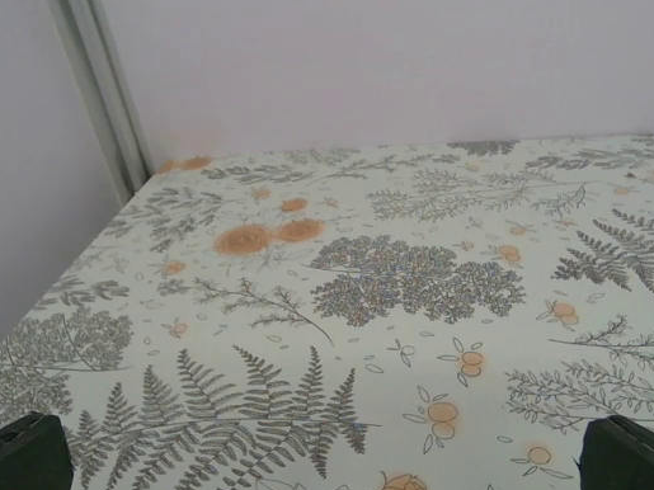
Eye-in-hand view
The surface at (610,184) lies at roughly 0.391 metres from the camera.
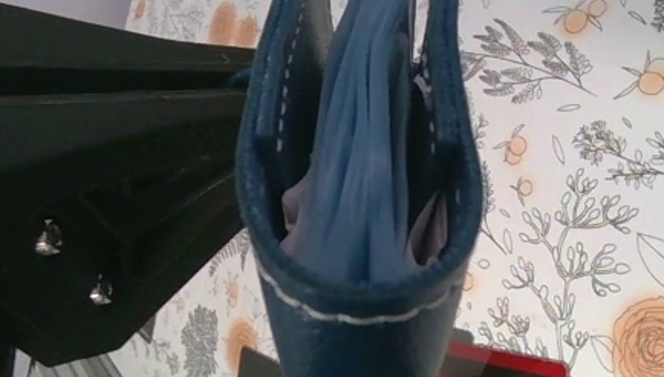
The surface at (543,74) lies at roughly 0.295 metres from the camera.
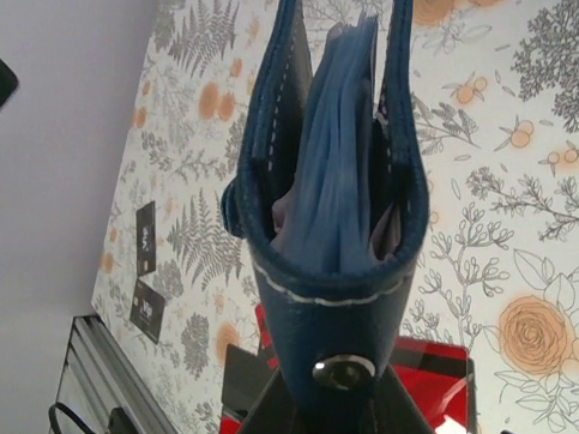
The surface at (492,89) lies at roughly 0.286 metres from the camera.
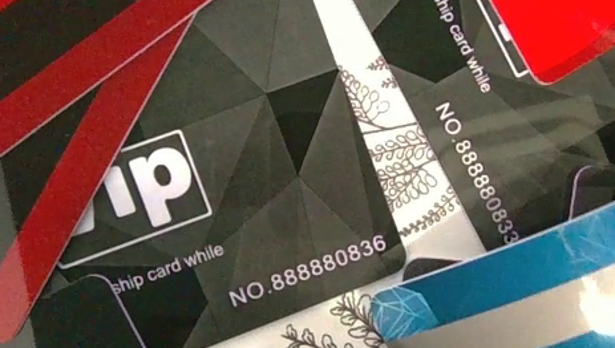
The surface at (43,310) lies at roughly 0.096 metres from the camera.
